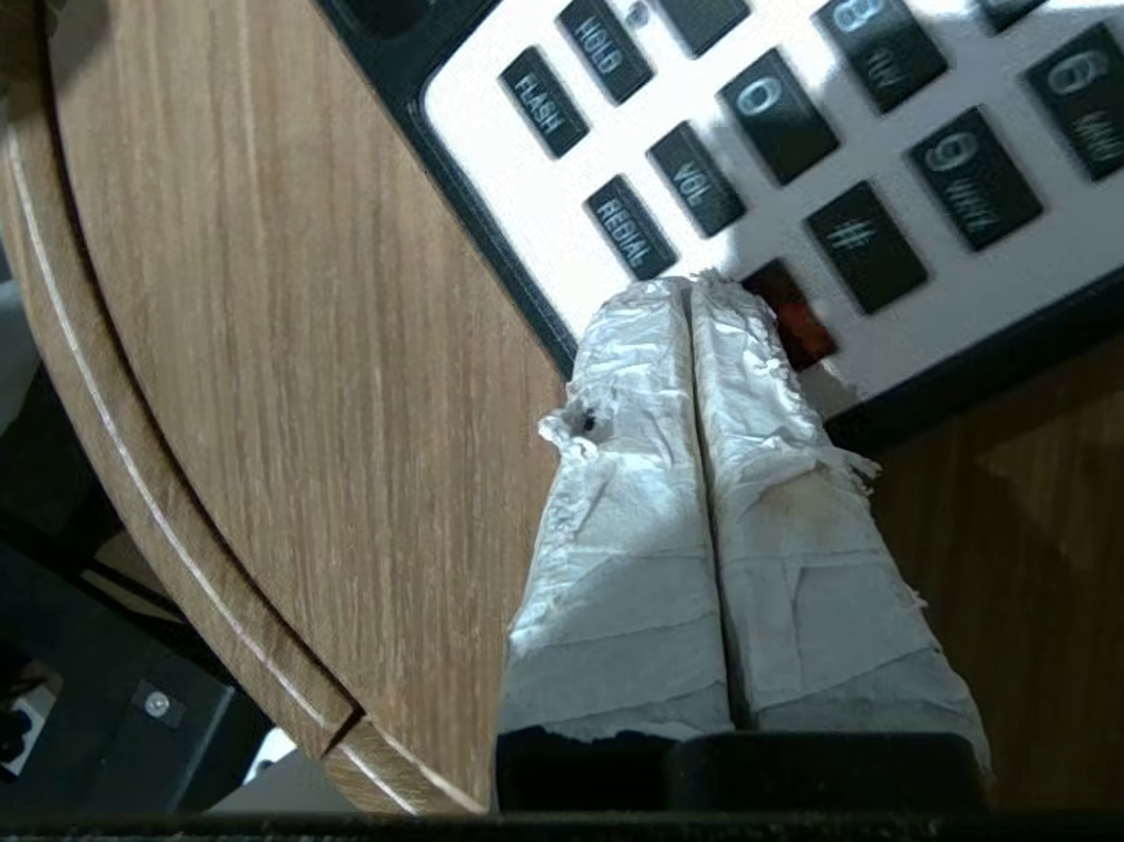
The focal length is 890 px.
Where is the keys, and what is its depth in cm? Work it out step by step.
Location: (797, 123)
Edges: (746, 70), (811, 165)
Span in the image = √((811 − 746)² + (165 − 70)²) = 115 px
True span ≈ 1.4 cm
Depth = focal length × true span / span in the image = 890 × 1.4 / 115 = 10.8 cm
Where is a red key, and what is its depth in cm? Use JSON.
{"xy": [793, 312], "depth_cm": 11.6}
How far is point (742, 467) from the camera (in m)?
0.090
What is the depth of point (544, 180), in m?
0.127
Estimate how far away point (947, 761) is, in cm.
6.6
